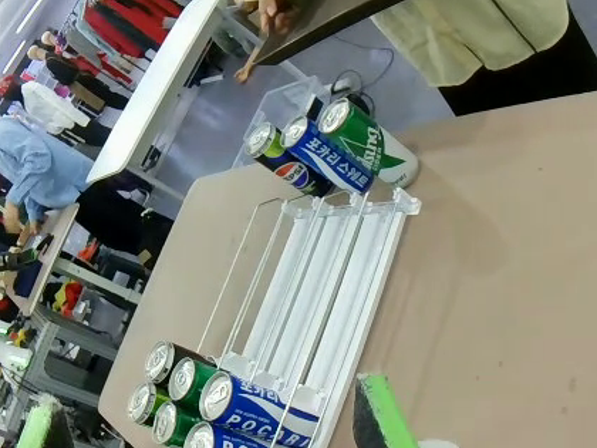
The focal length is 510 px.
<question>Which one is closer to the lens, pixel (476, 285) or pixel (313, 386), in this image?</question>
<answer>Pixel (476, 285).</answer>
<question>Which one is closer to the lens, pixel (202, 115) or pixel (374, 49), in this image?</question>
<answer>Pixel (374, 49).</answer>
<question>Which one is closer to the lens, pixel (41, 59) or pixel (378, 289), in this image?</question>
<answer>Pixel (378, 289).</answer>
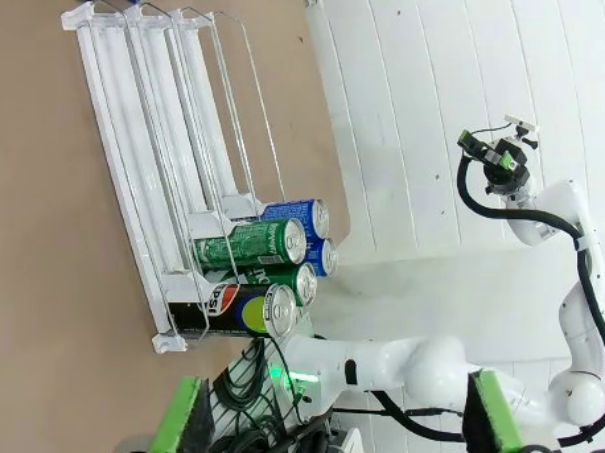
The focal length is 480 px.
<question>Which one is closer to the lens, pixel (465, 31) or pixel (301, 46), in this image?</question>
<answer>Pixel (301, 46).</answer>
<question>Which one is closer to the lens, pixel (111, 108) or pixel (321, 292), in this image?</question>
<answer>Pixel (111, 108).</answer>
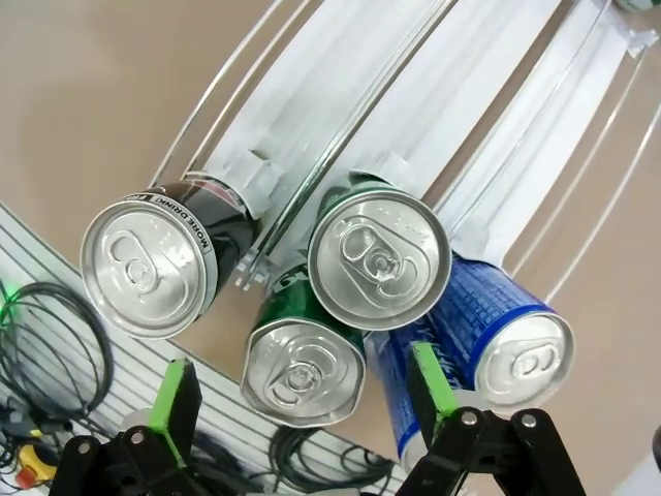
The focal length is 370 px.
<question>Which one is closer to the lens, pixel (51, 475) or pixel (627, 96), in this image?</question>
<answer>Pixel (627, 96).</answer>
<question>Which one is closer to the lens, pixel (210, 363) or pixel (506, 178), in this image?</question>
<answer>Pixel (506, 178).</answer>
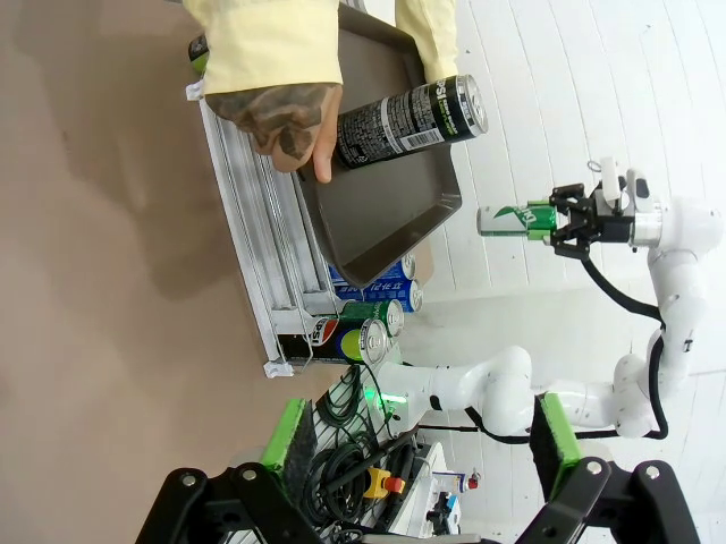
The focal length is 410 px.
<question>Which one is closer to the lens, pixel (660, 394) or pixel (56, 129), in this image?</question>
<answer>Pixel (56, 129).</answer>
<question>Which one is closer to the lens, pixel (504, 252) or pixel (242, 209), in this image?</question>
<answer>Pixel (242, 209).</answer>
